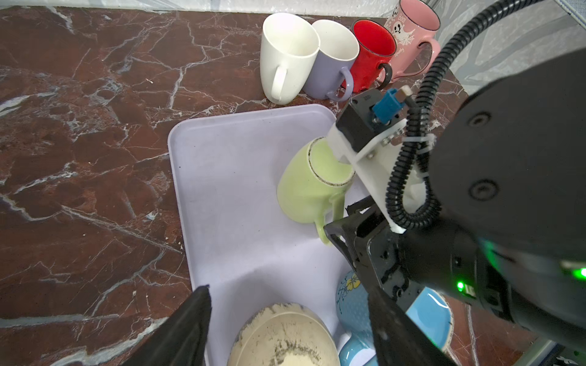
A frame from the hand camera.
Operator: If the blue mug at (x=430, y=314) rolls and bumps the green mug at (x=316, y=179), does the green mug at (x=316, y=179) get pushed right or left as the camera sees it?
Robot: left
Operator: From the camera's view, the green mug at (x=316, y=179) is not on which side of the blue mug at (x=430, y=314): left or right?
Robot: right
